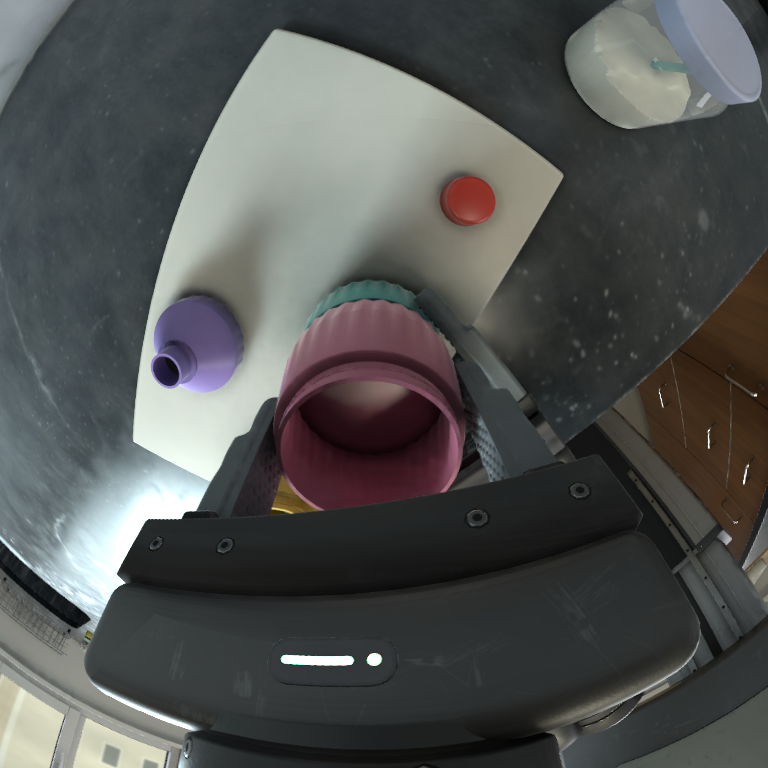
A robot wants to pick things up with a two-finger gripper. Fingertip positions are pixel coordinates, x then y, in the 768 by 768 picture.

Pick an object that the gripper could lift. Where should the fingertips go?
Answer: [[453, 161], [477, 241]]

